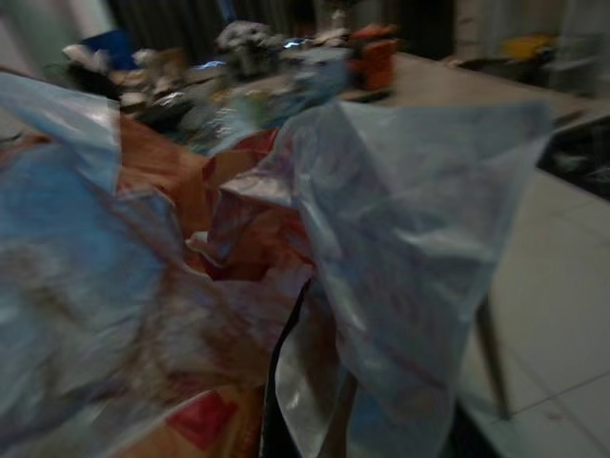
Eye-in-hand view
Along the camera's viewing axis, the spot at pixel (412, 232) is 120 millimeters out.
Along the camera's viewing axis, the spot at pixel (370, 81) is 900 millimeters out.
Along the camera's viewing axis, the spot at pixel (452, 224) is 118 millimeters out.
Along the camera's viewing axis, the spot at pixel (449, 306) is 113 millimeters out.
